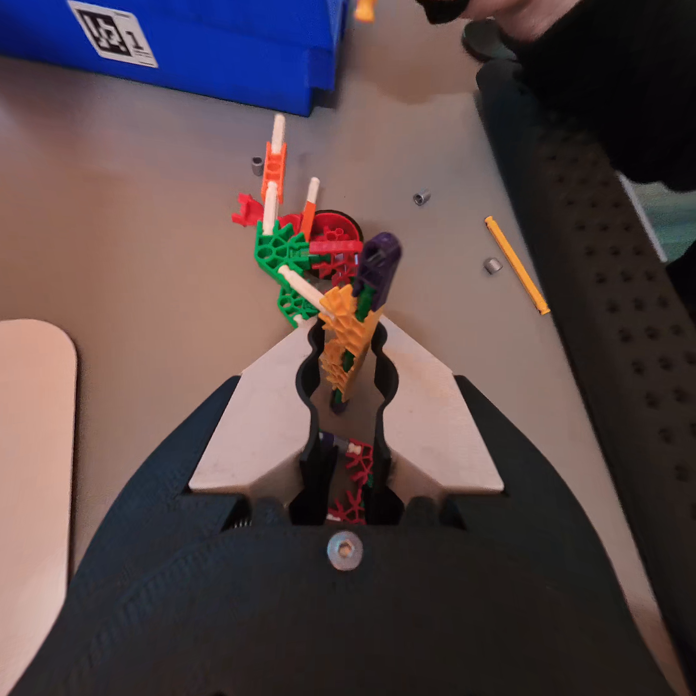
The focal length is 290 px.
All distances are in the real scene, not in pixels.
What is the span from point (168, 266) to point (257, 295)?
5.9cm

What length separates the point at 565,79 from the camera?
236mm

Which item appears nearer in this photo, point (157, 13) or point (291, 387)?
point (291, 387)

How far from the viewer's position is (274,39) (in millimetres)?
187

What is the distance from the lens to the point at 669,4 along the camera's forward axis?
0.195 meters

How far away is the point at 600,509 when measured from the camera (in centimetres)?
18.2

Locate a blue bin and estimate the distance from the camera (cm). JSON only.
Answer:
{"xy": [211, 48], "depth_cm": 19.8}

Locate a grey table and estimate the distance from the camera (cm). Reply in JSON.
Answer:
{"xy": [131, 225], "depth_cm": 19.4}

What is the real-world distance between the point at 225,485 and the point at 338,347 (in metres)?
0.071

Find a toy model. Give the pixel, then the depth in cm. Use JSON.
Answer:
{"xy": [301, 260], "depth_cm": 13.8}

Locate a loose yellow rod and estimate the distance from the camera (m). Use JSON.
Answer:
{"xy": [515, 263], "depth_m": 0.221}

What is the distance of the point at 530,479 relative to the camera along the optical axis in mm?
64

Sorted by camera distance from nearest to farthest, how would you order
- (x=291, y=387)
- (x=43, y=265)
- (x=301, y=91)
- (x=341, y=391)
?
(x=291, y=387)
(x=341, y=391)
(x=43, y=265)
(x=301, y=91)

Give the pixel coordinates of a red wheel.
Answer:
[334, 237]

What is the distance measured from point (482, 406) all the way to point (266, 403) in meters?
0.061

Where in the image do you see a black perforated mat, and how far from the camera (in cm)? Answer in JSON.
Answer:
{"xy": [622, 338], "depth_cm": 19.7}

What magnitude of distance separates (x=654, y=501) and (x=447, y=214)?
9.07 inches

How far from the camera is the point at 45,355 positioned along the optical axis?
0.531ft

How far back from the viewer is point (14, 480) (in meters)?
0.144

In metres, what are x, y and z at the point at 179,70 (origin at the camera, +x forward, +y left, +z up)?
(0.214, 0.123, 0.203)

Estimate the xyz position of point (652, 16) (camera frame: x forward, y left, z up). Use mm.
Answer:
(199, -207, 226)

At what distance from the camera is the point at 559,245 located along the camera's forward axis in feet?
0.709

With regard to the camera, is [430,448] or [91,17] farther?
[91,17]
